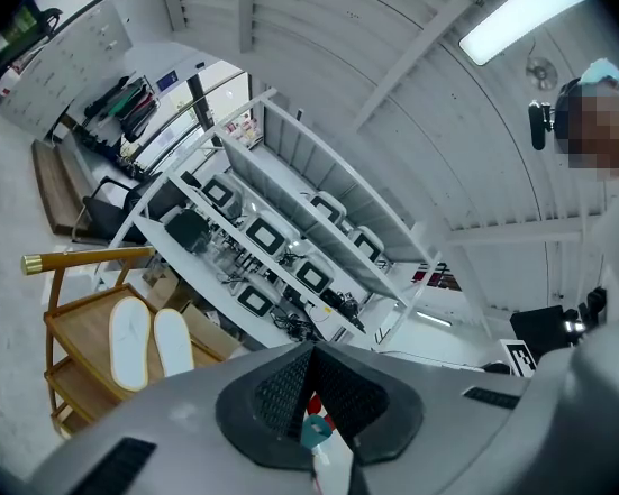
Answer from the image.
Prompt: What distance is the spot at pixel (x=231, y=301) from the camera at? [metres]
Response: 1.0 m

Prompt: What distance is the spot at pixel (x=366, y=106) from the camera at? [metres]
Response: 1.3 m

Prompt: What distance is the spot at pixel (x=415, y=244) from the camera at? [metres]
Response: 1.2 m

